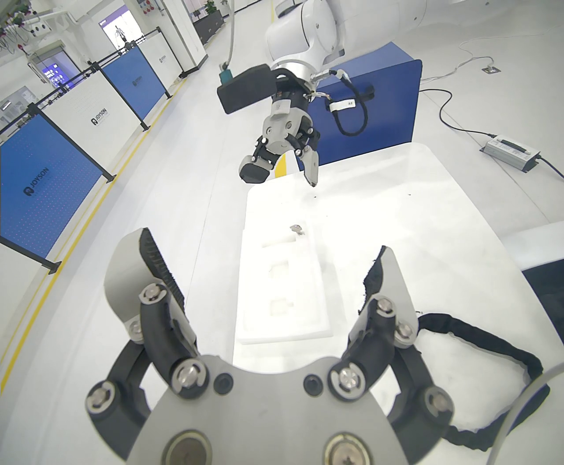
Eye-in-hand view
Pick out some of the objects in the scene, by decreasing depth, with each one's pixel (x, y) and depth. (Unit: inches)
- white barrier panel: [158, 54]; 168.2 in
- blue barrier panel: [131, 73]; 139.5 in
- white barrier panel: [93, 114]; 112.0 in
- small metal part: [152, 293]; 3.3 in
- small metal part: [384, 304]; 3.3 in
- small metal part: [403, 330]; 3.1 in
- small metal part: [103, 396]; 2.4 in
- small metal part: [437, 401]; 2.4 in
- small metal part: [190, 373]; 2.3 in
- small metal part: [313, 384]; 2.3 in
- small metal part: [349, 384]; 2.2 in
- small metal part: [191, 447]; 1.8 in
- small metal part: [343, 448]; 1.8 in

